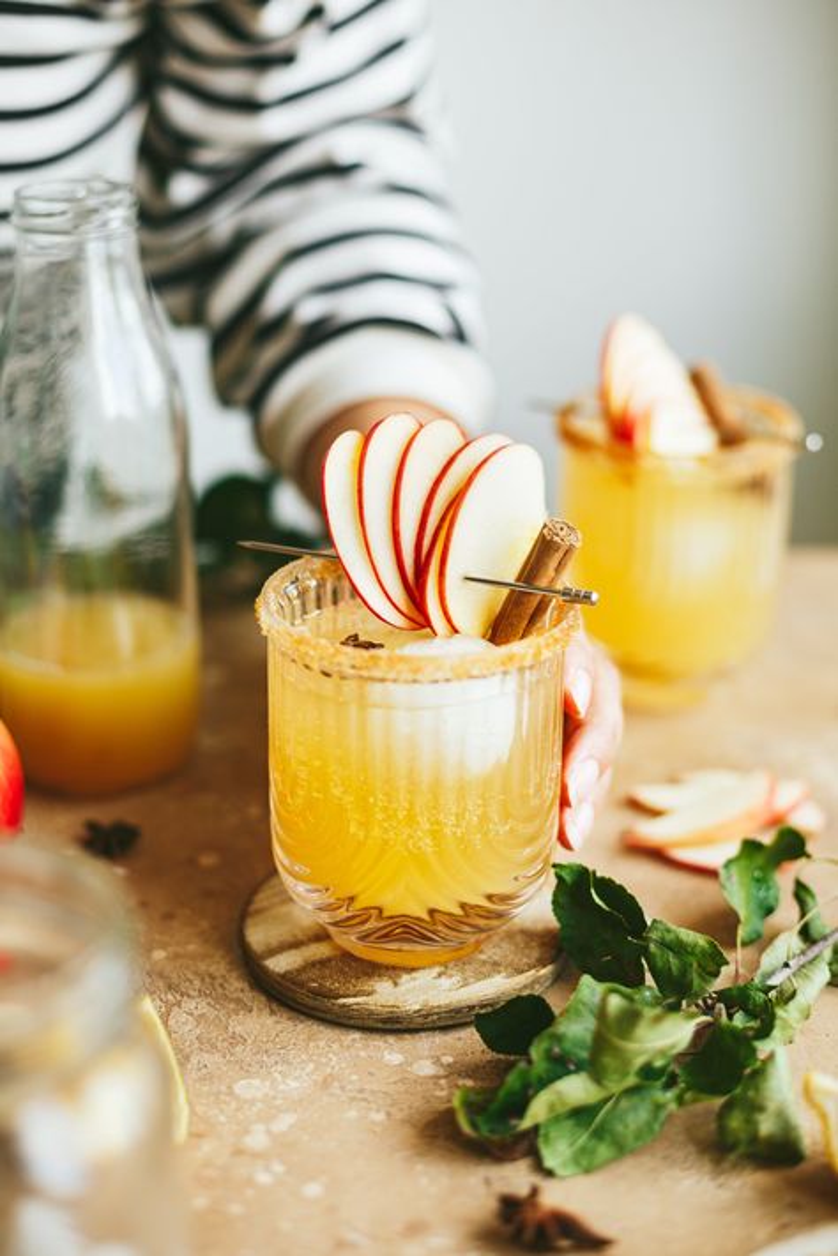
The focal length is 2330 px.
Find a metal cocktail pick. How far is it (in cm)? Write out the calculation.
Position in the image: (474, 580)
Edge pixels: (237, 541), (598, 597)
Apparent span = sqrt((598 - 237)^2 + (597 - 541)^2) = 365 px
Physical span ≈ 9.9 cm
Depth = focal length * physical span / apparent span = 2330 * 9.9 / 365 = 63.2 cm
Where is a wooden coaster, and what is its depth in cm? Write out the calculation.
Position in the image: (386, 986)
Edge pixels: (244, 954), (552, 979)
Apparent span = sqrt((552 - 244)^2 + (979 - 954)^2) = 309 px
Physical span ≈ 8.7 cm
Depth = focal length * physical span / apparent span = 2330 * 8.7 / 309 = 65.6 cm
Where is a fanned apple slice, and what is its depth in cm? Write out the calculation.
Position in the image: (382, 502)
Edge pixels: (382, 419), (403, 617)
Apparent span = sqrt((403 - 382)^2 + (617 - 419)^2) = 199 px
Physical span ≈ 5.6 cm
Depth = focal length * physical span / apparent span = 2330 * 5.6 / 199 = 65.6 cm
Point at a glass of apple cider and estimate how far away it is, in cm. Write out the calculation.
Position in the image: (405, 771)
Edge pixels: (335, 562), (469, 951)
Apparent span = sqrt((469 - 335)^2 + (951 - 562)^2) = 411 px
Physical span ≈ 11.2 cm
Depth = focal length * physical span / apparent span = 2330 * 11.2 / 411 = 63.5 cm
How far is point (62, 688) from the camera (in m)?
0.76
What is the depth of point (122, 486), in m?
0.77
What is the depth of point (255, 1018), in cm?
64.7
